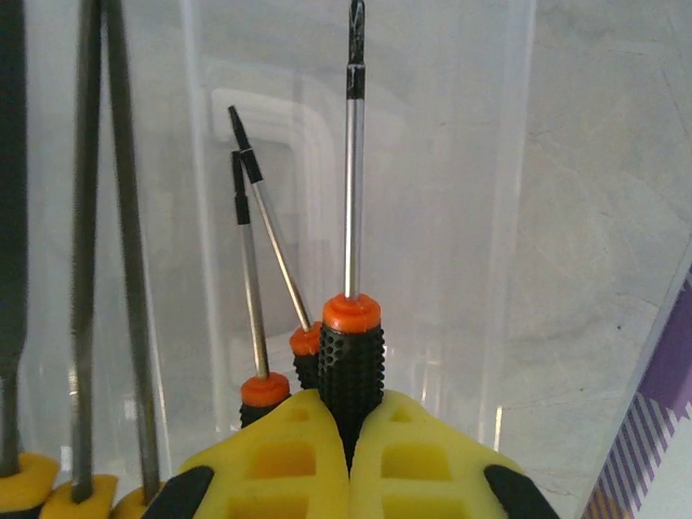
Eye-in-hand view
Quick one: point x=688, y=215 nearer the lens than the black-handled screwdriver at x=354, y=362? no
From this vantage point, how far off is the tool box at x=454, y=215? approx. 8.7 in
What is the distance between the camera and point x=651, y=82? approx. 9.1 in
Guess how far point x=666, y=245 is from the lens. approx. 10.1 in
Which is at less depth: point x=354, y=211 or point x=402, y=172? point x=354, y=211
